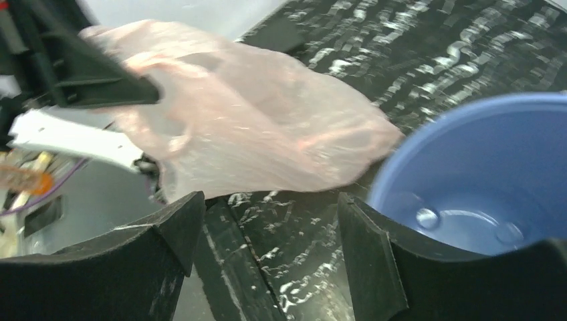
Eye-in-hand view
Tell me if the tool tip is pointed at the trash bag seen at (259, 125) with no more than 4.2 cm of miss. Reply YES or NO. Answer: NO
Would the hand remain short of the trash bag seen at (259, 125) following a 30 cm forward move along its axis? Reply YES or NO. Answer: NO
How far away is the blue bin seen at (475, 206) from the hand's fingertips? Round it. Answer: About 41 cm.
